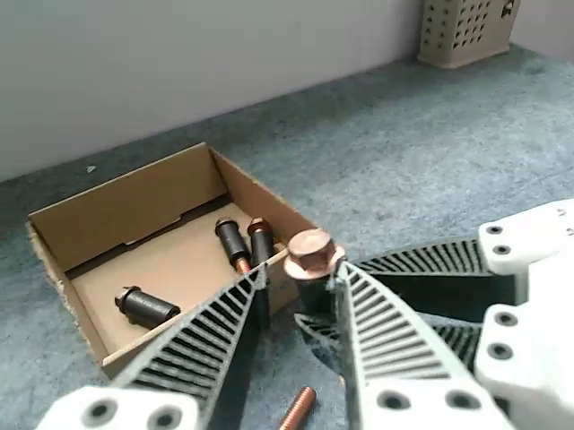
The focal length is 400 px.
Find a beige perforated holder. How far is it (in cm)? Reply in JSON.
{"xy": [463, 31], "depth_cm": 56.2}
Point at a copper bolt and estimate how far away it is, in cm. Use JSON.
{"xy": [303, 402], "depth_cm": 22.6}
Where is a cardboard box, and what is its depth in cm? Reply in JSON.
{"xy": [138, 230], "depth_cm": 33.2}
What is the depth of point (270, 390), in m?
0.240
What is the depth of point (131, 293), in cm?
27.4
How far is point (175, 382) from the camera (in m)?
0.085
